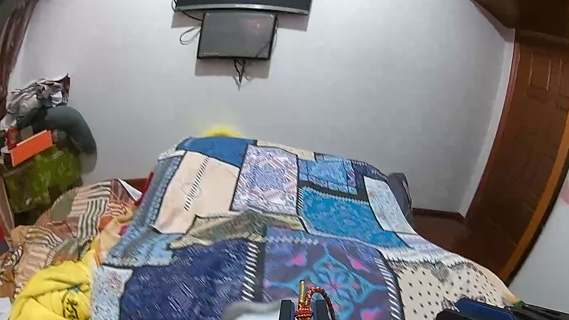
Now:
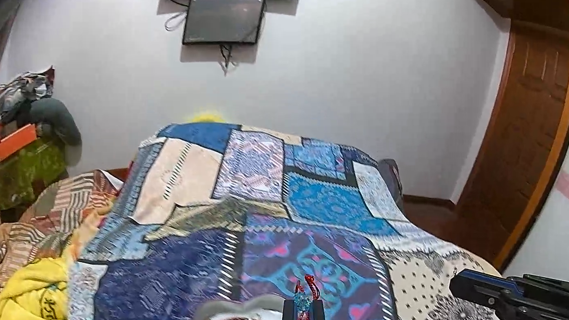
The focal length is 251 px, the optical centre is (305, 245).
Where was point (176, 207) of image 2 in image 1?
[196, 218]
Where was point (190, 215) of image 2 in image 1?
[211, 225]
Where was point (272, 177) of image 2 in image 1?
[287, 192]
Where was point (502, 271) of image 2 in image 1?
[509, 282]
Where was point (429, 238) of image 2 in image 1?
[436, 250]
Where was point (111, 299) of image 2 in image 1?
[138, 301]
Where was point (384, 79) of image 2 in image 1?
[393, 94]
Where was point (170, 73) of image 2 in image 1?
[185, 86]
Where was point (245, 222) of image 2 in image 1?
[265, 233]
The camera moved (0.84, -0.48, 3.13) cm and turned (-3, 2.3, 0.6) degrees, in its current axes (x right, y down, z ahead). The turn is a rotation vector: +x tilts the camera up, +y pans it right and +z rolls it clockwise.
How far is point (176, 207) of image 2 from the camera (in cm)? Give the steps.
Same point in image 1: (196, 218)
Lens distortion: too large to triangulate
Depth ≈ 46.9 cm
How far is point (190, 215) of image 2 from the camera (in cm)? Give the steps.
Same point in image 1: (211, 225)
Lens distortion: too large to triangulate
Depth ≈ 44.4 cm
